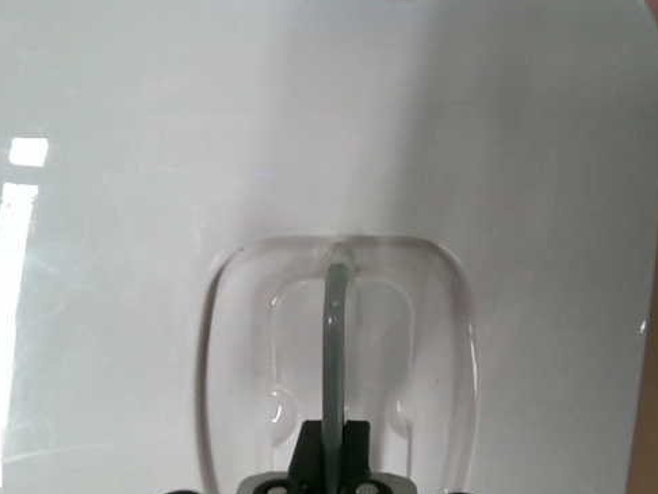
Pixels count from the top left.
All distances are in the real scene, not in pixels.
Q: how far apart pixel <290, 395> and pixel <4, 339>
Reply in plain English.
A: The real-world distance between pixel <290, 395> and pixel <4, 339> is approximately 113 millimetres.
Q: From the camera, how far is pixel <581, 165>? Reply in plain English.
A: From the lens, pixel <581, 165> is about 203 millimetres away.
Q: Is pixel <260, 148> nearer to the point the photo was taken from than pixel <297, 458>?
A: No.
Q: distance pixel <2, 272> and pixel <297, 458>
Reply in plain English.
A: The Euclidean distance from pixel <2, 272> to pixel <297, 458> measures 142 millimetres.
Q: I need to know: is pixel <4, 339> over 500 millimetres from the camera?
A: No.
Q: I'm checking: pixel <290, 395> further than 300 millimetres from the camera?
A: No.
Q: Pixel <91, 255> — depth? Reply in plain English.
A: The camera is separated from pixel <91, 255> by 207 millimetres.
